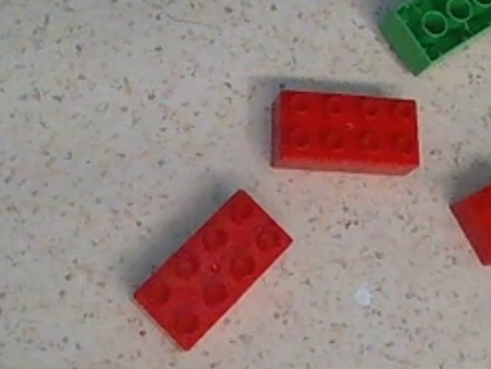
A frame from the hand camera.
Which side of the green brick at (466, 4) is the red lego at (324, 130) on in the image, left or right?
left
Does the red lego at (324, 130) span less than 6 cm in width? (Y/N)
Y
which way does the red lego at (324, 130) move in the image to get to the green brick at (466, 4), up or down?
up
